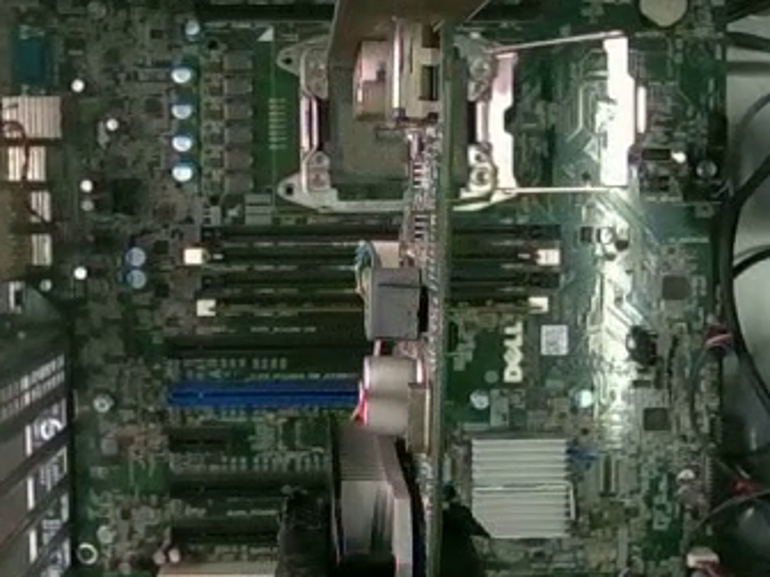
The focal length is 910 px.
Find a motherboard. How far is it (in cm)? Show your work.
Pixel: (214, 202)
Opposite edges: (11, 258), (710, 255)
Span in pixels = sqrt((710 - 11)^2 + (258 - 255)^2) = 699 px
True span: about 29.9 cm
Distance from the camera = focal length * true span / span in pixels = 910 * 29.9 / 699 = 38.9 cm
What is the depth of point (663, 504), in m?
0.398
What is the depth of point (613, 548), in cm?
40.0
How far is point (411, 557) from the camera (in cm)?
12.4
